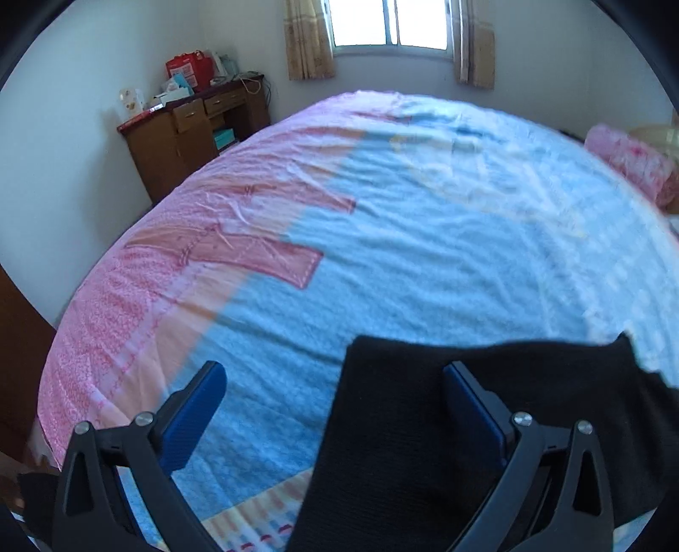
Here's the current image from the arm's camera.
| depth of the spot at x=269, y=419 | 0.128 meters. |
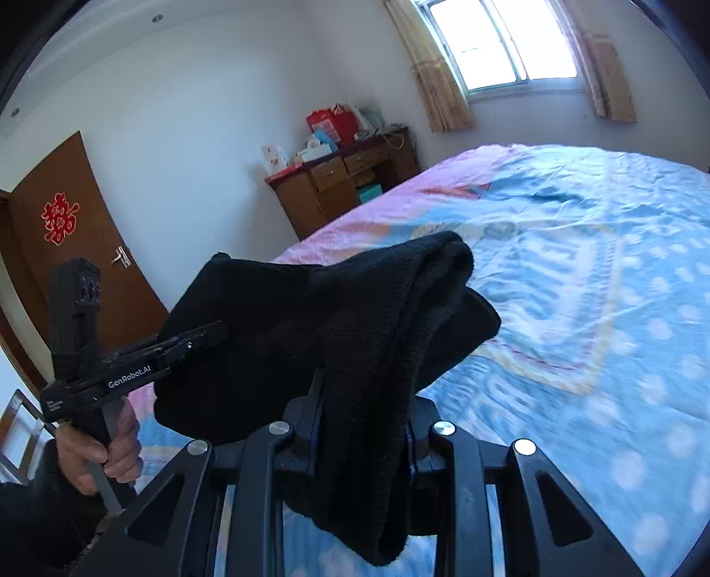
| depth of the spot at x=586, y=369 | 0.157 meters. |
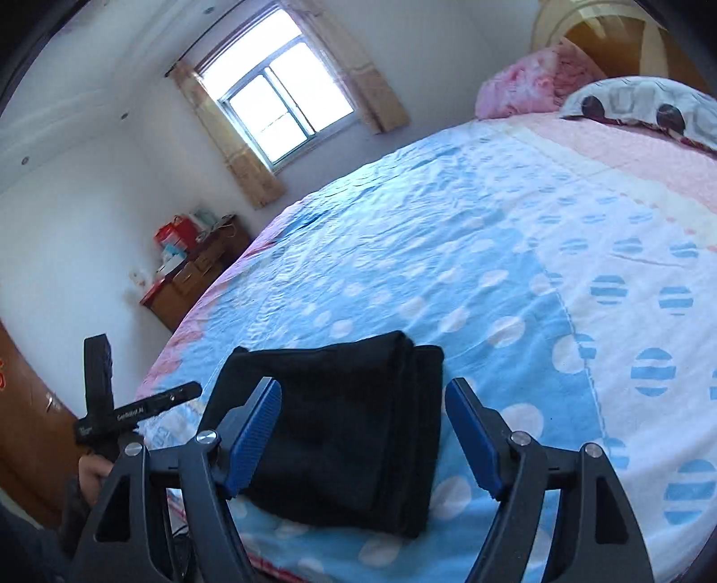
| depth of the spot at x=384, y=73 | 1.558 meters. |
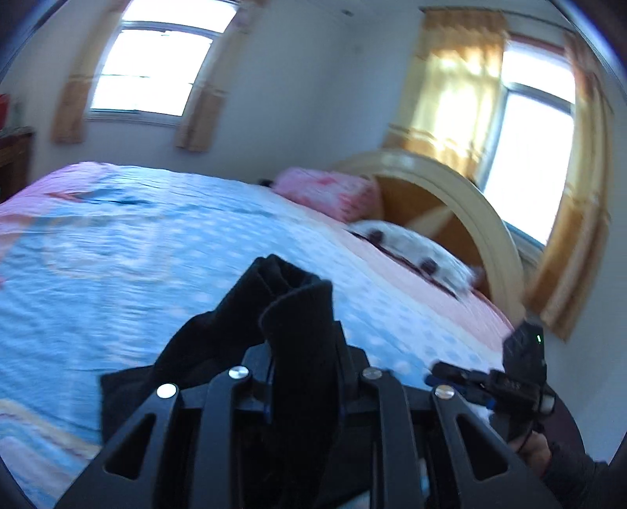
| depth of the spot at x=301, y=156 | 2.308 meters. |
